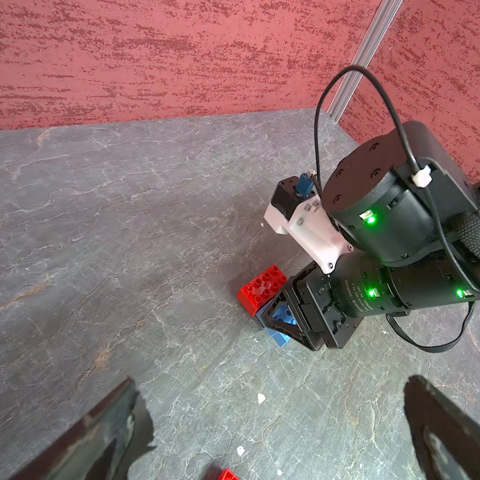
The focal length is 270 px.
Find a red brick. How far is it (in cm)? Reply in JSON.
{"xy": [262, 288], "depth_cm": 33.7}
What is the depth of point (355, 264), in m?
0.231
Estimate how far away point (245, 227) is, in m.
0.433
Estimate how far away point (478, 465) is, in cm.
6.3
